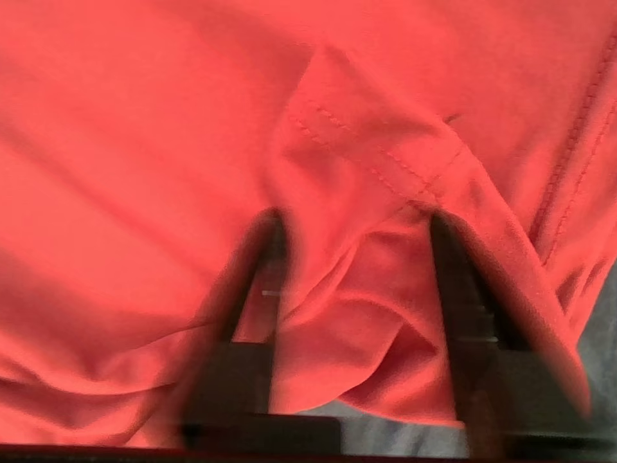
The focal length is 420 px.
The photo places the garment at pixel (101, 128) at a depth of 13 centimeters.
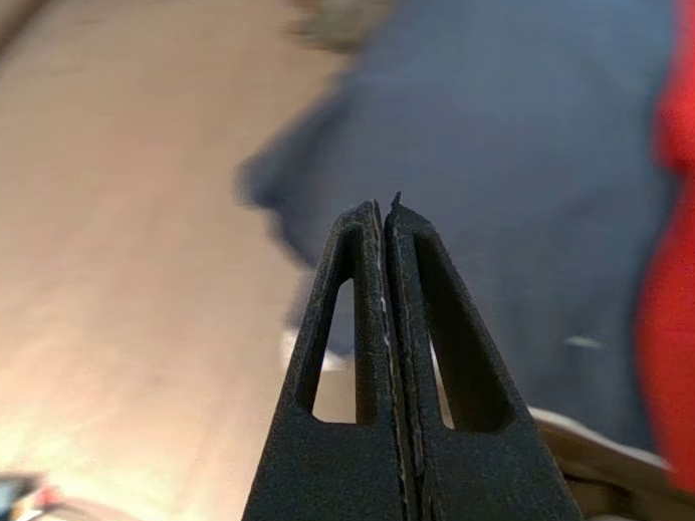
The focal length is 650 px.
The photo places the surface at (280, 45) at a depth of 100 centimeters.
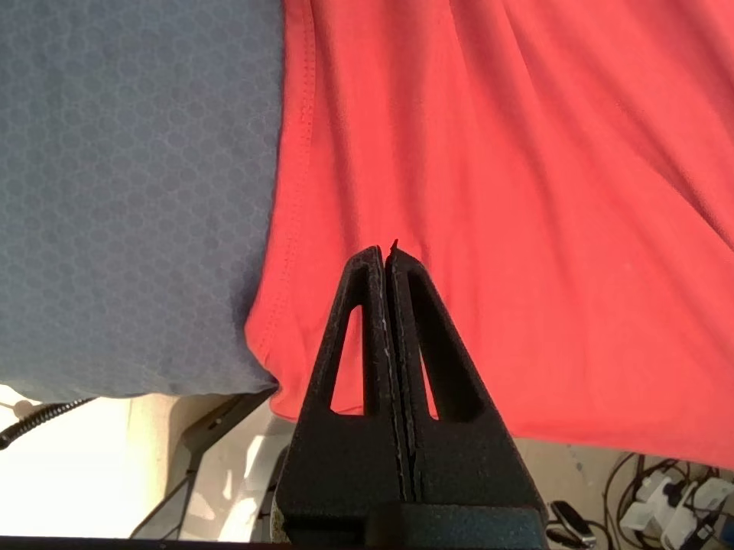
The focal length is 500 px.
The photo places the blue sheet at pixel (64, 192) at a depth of 18 centimeters.
